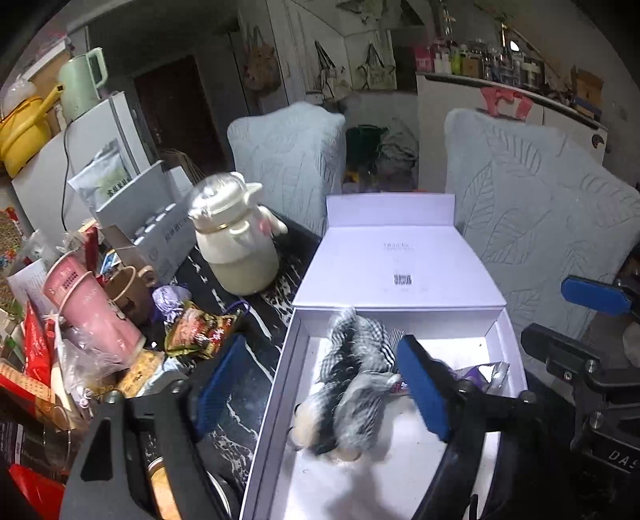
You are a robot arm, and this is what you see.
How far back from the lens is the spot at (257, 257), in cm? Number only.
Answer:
30.6
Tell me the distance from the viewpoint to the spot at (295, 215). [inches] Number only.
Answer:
19.4
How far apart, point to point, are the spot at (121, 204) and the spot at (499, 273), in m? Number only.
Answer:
0.714
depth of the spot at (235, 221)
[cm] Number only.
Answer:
27.1
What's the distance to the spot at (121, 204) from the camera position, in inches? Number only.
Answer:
13.0
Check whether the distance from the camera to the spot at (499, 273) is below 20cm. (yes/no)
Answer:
No
